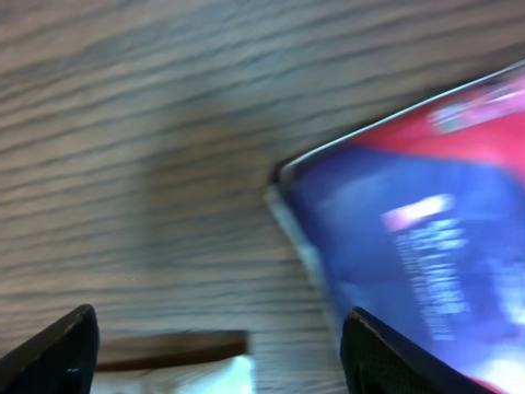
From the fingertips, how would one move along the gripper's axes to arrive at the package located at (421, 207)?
6.0 cm right, 2.5 cm up, 2.2 cm forward

